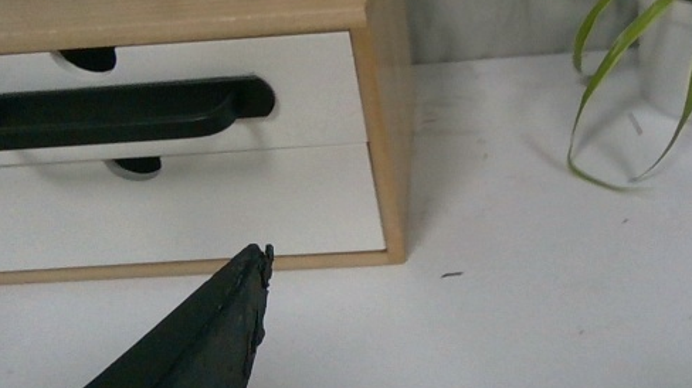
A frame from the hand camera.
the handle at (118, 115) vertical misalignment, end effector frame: down: 10 centimeters
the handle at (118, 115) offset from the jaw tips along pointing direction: 21 centimeters
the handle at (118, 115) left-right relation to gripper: left
